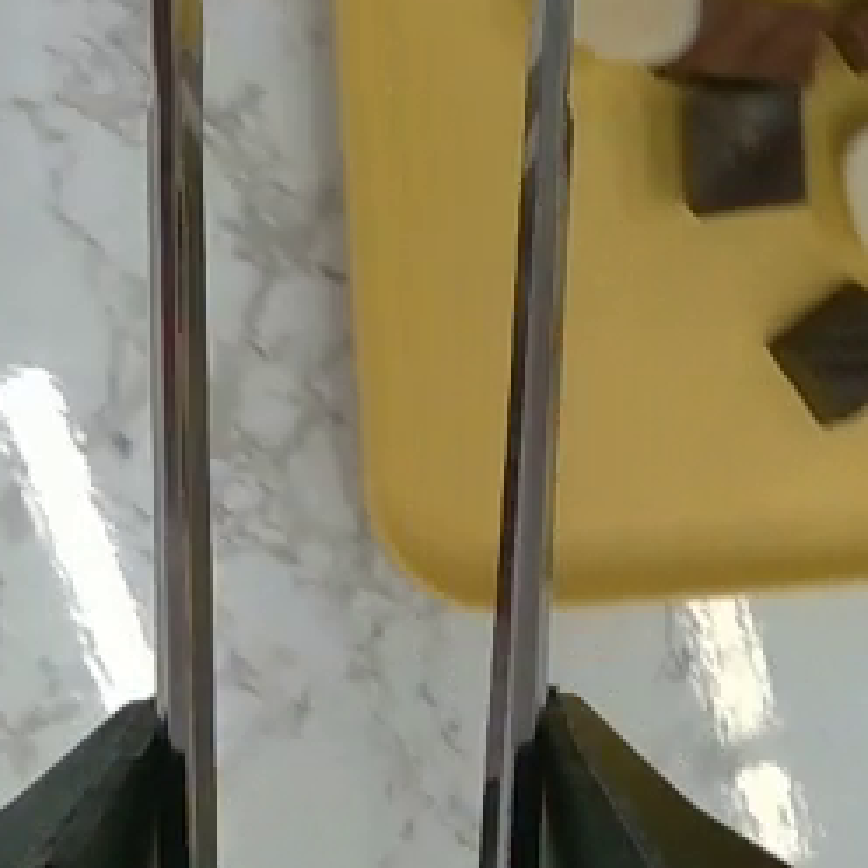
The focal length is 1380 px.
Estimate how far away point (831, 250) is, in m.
0.335
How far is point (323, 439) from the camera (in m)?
0.341
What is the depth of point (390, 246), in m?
0.328
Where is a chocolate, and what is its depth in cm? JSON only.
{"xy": [747, 145], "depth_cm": 31.2}
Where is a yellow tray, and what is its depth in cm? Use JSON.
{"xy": [624, 453], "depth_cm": 34.4}
